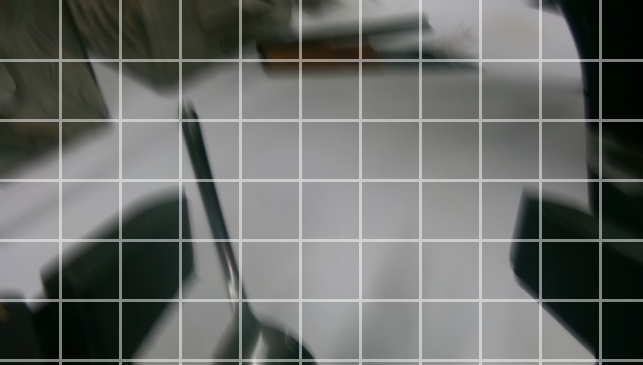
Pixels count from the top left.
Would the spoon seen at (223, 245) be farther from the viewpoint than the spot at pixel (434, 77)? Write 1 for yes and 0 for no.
0
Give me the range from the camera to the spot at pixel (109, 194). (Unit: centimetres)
15.8
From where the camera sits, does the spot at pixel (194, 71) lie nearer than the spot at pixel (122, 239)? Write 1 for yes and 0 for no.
0
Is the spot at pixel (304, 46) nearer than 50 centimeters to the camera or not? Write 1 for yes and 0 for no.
1
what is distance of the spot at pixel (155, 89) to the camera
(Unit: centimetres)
21.7
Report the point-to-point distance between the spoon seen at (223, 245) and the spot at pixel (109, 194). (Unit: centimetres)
6.3
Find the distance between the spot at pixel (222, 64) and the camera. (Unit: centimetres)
24.8
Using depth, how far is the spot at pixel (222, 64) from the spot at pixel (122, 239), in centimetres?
21.1
